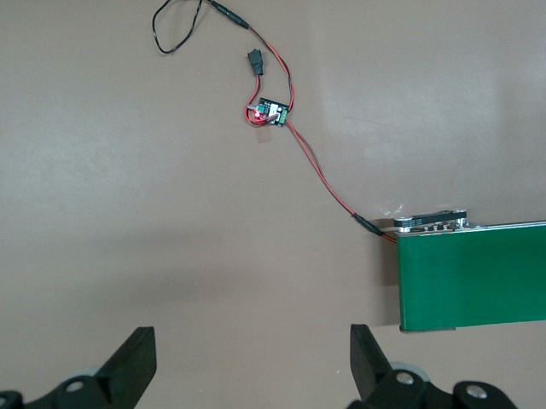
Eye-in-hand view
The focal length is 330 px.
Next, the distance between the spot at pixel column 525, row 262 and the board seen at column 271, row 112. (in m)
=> Estimated: 0.448 meters.
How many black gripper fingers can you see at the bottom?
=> There are two black gripper fingers.
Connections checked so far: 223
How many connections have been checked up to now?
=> So far, 223 connections have been checked.
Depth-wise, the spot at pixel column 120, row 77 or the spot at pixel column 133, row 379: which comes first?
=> The closer one is the spot at pixel column 133, row 379.
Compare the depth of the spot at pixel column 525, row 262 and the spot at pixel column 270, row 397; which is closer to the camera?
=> Closer: the spot at pixel column 525, row 262
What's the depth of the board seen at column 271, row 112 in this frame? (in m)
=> It's 0.529 meters away.
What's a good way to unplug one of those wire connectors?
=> Grip the connector housing, not the wires.
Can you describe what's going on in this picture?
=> A thin run of red and black wires with dark connectors lies across a plain beige surface, with a small electronic module partway along it. The wiring leads to a green, flat-sided object at the right. Two black gripper fingers reach in from the bottom edge.
